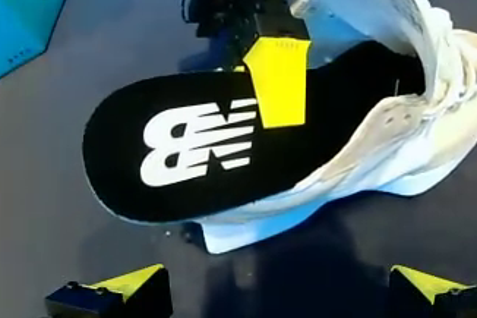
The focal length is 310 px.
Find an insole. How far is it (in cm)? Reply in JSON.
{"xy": [176, 147], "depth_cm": 11.9}
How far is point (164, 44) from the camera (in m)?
0.30
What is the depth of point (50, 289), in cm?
20.5
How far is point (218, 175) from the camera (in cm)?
12.5
